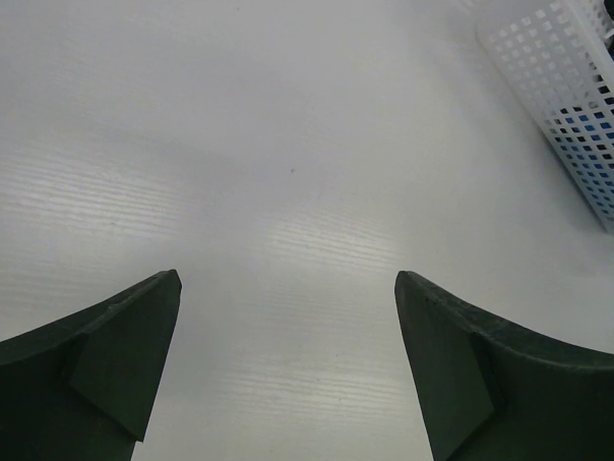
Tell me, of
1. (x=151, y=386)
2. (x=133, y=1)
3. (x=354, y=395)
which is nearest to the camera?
(x=151, y=386)

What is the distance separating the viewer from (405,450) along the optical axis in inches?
12.90

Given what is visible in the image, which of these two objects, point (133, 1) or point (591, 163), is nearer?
point (133, 1)

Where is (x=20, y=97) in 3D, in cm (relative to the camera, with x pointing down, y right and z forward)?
(-8.1, -17.4, 23.9)

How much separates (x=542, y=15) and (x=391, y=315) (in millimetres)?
254

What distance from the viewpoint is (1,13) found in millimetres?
237

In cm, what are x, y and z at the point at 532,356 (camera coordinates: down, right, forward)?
(2.2, 4.0, 6.9)

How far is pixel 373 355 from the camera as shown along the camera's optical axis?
0.320m

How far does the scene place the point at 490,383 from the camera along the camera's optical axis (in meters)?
0.079

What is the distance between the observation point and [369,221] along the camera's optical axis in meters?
0.323

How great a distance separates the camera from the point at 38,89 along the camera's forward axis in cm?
24.2

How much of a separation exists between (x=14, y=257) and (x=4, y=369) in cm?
21.3

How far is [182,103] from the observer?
10.74 inches

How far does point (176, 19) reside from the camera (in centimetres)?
27.4

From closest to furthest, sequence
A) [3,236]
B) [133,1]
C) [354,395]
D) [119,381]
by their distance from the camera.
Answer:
[119,381], [3,236], [133,1], [354,395]

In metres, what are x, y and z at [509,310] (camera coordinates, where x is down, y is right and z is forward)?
(0.076, 0.191, 0.374)

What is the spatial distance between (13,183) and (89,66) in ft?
0.286

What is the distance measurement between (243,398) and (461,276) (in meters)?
0.212

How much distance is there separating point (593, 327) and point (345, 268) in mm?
298

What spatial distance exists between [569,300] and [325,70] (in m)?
0.334

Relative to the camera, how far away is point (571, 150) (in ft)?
1.213

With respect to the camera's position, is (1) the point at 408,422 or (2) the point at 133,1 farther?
(1) the point at 408,422

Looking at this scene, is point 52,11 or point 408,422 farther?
point 408,422
